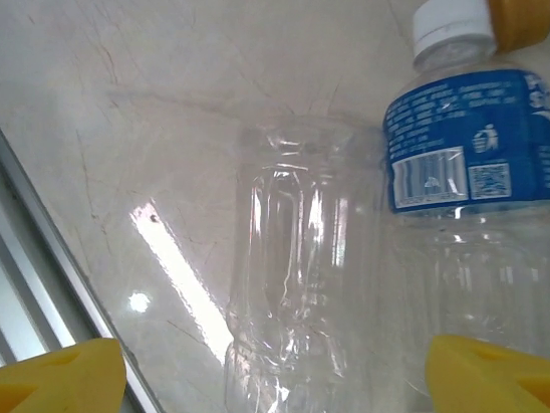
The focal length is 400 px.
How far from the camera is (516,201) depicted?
136mm

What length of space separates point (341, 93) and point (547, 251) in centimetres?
12.6

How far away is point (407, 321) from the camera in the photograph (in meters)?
0.194

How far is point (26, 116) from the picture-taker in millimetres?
241

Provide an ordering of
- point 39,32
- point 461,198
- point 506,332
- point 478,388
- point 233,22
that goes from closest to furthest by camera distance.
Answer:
point 478,388 → point 461,198 → point 506,332 → point 233,22 → point 39,32

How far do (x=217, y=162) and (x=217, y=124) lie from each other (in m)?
0.022

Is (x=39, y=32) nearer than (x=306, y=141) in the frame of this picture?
No

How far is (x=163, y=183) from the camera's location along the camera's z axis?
22.2cm

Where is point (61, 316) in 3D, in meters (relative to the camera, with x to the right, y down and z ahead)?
(-0.124, 0.064, 0.225)

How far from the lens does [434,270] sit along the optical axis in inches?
7.66

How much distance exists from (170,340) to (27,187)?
128 mm

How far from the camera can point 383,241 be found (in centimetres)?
20.0

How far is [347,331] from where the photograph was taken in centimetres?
19.8

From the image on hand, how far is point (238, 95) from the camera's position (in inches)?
8.61

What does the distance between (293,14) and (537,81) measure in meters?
0.129

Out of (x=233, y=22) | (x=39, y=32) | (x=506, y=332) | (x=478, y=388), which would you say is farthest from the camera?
(x=39, y=32)

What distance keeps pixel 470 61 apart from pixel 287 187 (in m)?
0.102

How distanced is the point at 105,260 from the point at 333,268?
129 millimetres

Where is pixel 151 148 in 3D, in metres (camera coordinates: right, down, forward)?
(-0.071, -0.033, 0.225)

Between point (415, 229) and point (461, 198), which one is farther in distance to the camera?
point (415, 229)

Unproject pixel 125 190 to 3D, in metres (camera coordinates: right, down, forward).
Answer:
(-0.086, -0.009, 0.225)

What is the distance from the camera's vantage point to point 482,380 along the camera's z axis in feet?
0.231

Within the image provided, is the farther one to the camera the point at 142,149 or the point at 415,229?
the point at 142,149
